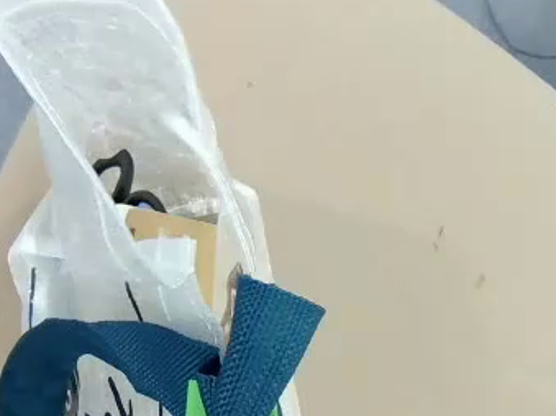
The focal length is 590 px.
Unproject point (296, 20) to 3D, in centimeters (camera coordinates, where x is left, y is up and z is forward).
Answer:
(-1.5, 14.6, 44.7)

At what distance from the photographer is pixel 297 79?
447 mm

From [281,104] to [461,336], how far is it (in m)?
0.247

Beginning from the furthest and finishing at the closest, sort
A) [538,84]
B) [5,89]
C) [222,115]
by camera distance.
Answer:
[5,89] > [538,84] > [222,115]

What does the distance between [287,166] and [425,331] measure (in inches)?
7.04

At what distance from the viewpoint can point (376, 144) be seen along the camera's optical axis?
1.525ft

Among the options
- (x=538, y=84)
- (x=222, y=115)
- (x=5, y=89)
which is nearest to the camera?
(x=222, y=115)

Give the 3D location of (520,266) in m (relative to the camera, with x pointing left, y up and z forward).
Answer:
(-0.219, -0.049, 0.504)

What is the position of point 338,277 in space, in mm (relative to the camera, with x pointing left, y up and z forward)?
(-47, -53, 455)

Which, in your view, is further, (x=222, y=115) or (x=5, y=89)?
(x=5, y=89)

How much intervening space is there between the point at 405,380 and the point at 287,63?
0.272 meters

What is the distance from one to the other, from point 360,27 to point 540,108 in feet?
0.626

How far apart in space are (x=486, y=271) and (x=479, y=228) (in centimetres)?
3.8

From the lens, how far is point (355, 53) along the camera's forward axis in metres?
0.460

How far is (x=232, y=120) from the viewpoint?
43.2 centimetres

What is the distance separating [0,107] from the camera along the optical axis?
125.5 centimetres

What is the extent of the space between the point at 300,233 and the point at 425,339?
14.2cm

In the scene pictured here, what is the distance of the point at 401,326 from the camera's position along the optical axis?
1.542 ft

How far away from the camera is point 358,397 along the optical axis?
0.459 metres

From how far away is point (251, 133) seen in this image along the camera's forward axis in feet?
1.432

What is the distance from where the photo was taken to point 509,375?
0.502 metres

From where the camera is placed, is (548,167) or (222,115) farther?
(548,167)

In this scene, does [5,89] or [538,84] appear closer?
[538,84]
